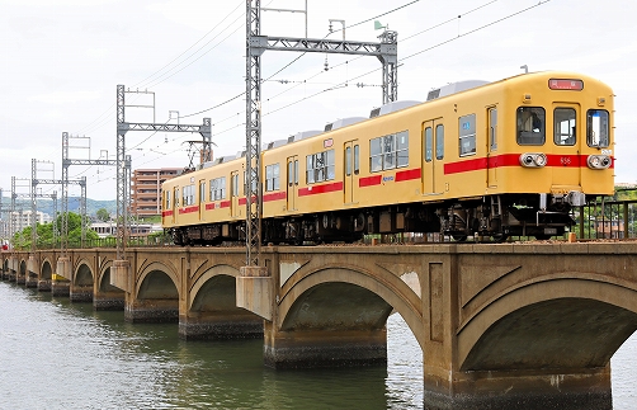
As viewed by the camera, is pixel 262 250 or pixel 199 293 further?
pixel 199 293

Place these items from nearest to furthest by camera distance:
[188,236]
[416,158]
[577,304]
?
1. [577,304]
2. [416,158]
3. [188,236]

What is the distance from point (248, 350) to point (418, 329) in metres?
17.5

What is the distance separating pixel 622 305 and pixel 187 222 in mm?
34031

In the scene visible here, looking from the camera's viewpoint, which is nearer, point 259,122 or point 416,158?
point 416,158

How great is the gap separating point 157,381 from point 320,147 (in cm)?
951

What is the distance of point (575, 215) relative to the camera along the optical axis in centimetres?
2208

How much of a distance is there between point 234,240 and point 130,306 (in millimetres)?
13062

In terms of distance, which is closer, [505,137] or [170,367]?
[505,137]

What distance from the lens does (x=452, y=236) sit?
77.0ft

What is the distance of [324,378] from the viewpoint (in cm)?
2965

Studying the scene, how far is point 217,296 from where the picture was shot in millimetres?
41411

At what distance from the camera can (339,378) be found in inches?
1163

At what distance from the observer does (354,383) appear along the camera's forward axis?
1125 inches

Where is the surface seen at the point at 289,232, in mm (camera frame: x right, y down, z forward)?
(-1062, 1039, 34399)

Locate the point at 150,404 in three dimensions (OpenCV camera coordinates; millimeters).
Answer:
(-4860, 5760, 26751)

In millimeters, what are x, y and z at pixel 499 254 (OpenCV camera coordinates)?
(3682, 1008, 18720)

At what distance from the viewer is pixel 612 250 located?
1539 centimetres

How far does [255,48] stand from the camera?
98.6 feet

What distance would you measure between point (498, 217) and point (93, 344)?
26.1 m

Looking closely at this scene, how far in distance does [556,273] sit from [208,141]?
38355 millimetres

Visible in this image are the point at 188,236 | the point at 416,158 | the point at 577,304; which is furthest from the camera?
the point at 188,236

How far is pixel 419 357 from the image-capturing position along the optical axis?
115ft
